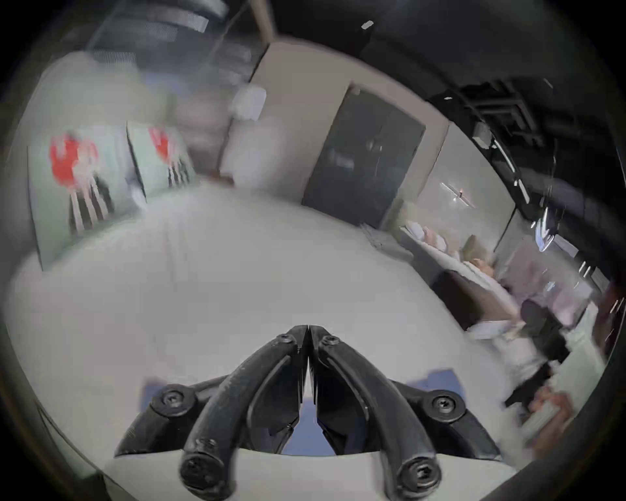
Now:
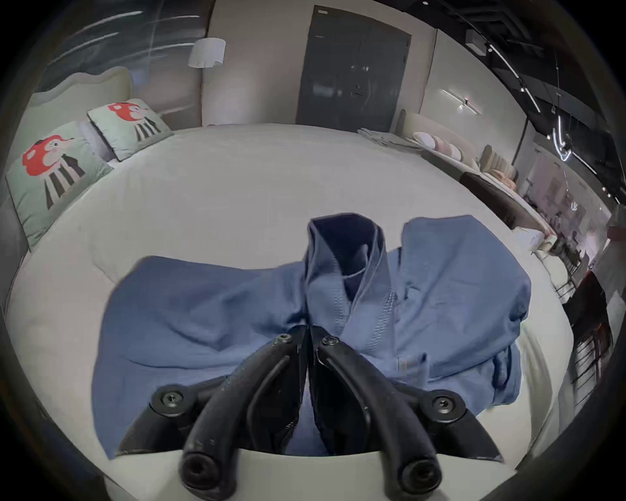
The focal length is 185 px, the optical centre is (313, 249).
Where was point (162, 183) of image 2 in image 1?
[218, 292]
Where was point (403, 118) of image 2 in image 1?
[400, 207]
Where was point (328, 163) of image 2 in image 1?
[346, 294]
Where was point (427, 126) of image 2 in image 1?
[420, 216]
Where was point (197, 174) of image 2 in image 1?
[249, 292]
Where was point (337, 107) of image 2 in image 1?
[344, 186]
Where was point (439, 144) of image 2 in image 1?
[427, 234]
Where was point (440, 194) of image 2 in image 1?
[421, 321]
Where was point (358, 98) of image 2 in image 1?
[365, 181]
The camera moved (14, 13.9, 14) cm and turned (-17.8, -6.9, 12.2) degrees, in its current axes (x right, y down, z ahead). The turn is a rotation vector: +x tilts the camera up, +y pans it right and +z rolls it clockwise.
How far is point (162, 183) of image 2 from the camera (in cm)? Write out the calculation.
Match in image 1: (218, 292)
Lens distortion: too large to triangulate
Depth ≈ 26.4 cm
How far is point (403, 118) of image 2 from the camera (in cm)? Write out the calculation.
Match in image 1: (400, 207)
Lens distortion: too large to triangulate
Depth ≈ 208.6 cm
